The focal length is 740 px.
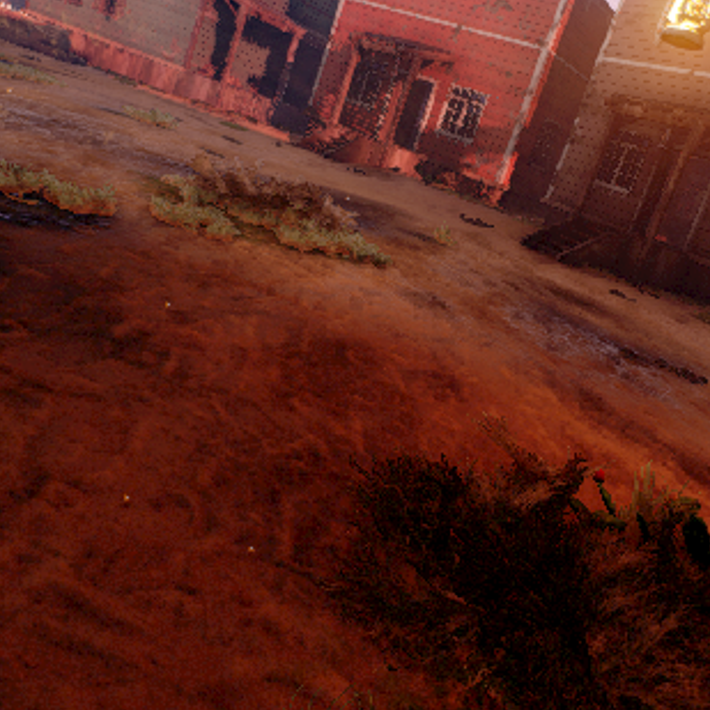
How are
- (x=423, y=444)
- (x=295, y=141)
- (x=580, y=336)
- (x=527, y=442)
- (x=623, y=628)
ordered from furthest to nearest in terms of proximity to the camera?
1. (x=295, y=141)
2. (x=580, y=336)
3. (x=527, y=442)
4. (x=423, y=444)
5. (x=623, y=628)

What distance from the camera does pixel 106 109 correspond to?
1297cm

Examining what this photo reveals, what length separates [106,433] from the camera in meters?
3.01

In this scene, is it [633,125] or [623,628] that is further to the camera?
[633,125]

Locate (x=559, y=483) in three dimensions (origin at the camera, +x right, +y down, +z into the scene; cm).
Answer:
(74, 45, 261)

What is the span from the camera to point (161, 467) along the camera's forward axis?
287 centimetres

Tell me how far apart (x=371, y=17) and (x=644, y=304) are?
1560 cm

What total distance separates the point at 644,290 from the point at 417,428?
12.3m

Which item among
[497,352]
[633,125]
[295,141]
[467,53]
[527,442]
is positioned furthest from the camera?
[295,141]

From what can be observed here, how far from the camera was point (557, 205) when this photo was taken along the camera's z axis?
62.6ft

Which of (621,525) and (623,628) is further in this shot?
(621,525)

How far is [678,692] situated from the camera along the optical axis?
1885 millimetres

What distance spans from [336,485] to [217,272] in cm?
291

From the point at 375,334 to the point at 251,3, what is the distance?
22.4m

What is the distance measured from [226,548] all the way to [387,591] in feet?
1.90

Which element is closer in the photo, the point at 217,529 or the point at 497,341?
the point at 217,529

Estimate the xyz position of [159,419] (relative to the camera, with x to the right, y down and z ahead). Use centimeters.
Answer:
(-77, 25, 321)

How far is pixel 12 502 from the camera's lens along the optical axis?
246 centimetres

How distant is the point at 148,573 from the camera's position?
2318 millimetres

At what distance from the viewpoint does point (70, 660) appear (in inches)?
77.2

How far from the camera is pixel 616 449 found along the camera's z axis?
4650 mm

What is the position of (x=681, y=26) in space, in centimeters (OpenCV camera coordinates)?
(167, -168, 342)

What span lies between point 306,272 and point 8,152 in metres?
3.17
